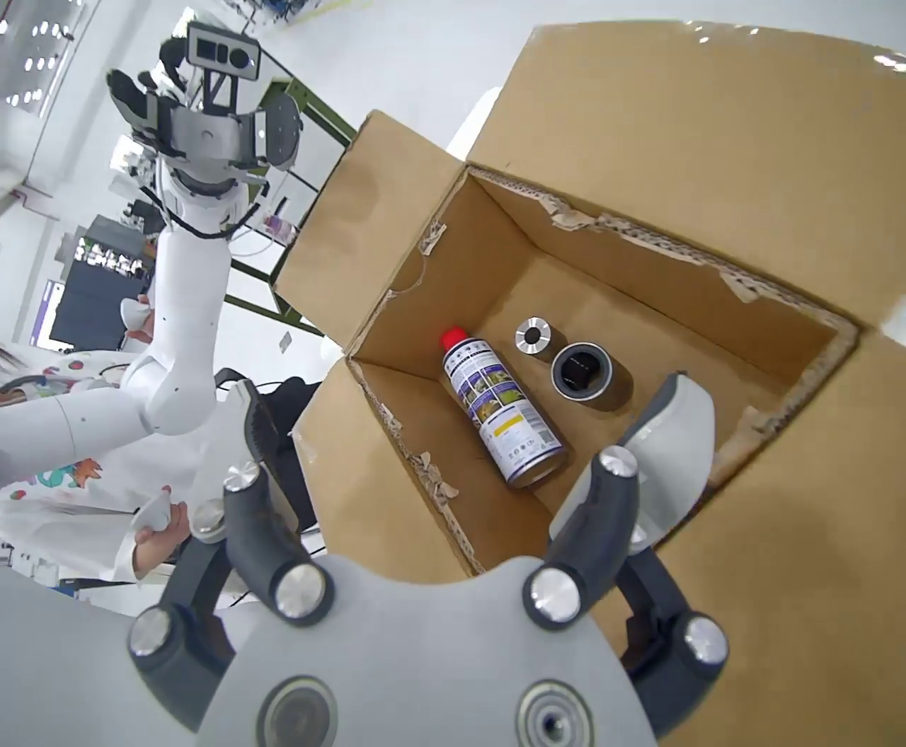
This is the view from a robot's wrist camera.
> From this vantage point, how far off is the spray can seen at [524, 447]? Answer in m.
0.306 m from the camera.
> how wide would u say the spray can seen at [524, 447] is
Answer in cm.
My estimate is 5.9 cm.
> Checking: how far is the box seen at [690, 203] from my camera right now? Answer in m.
Depth: 0.172 m.
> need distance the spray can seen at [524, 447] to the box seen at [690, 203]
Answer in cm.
That's roughly 21.9 cm.
